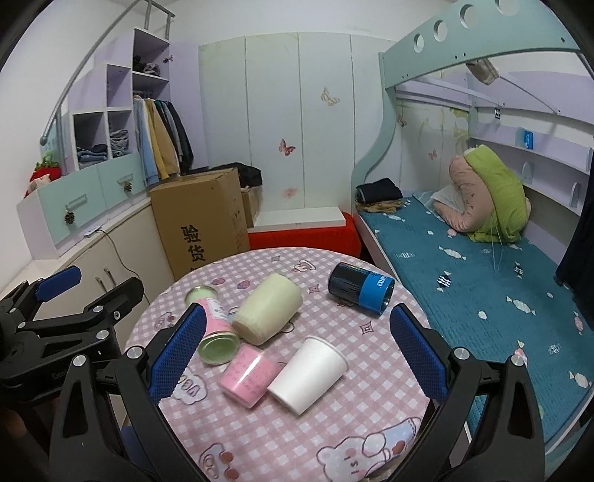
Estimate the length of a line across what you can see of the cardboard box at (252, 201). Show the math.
Physical size ≈ 23.8 cm
Edge pixels: (251, 187), (255, 220)
Size in the image = √((255 − 251)² + (220 − 187)²) = 33 px
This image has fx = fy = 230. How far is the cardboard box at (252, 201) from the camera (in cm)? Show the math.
Depth = focal length × physical size ÷ size in the image = 230 × 23.8 ÷ 33 = 165.9 cm
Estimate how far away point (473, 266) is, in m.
0.882
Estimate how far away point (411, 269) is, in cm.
94.0
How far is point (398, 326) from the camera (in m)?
0.102
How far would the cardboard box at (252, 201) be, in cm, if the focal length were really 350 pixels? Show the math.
Depth = focal length × physical size ÷ size in the image = 350 × 23.8 ÷ 33 = 252.4 cm
